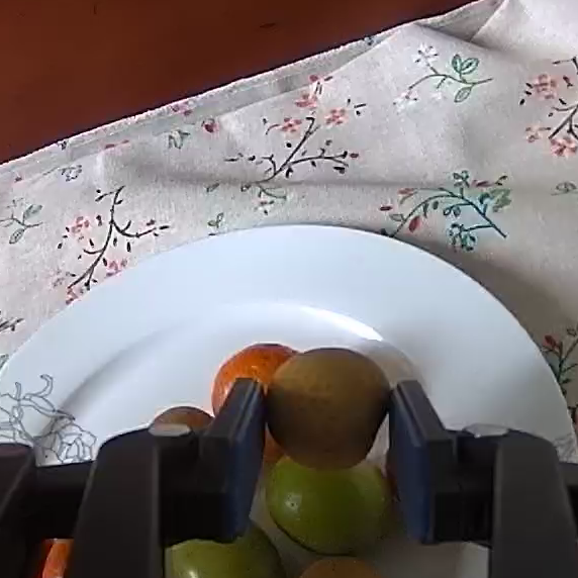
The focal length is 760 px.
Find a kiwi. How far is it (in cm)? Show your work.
Position in the image: (329, 396)
Edge pixels: (300, 463), (349, 349)
Size in the image = sqrt((349 - 300)**2 + (463 - 349)**2) = 124 px
Real size ~ 2.4 cm
Depth = focal length * real size / size in the image = 760 * 2.4 / 124 = 14.7 cm
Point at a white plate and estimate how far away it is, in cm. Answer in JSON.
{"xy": [143, 342], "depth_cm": 25.9}
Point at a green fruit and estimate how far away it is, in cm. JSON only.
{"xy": [323, 510], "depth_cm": 17.6}
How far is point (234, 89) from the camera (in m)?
0.34
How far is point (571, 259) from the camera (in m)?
0.24
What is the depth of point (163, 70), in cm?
33.4
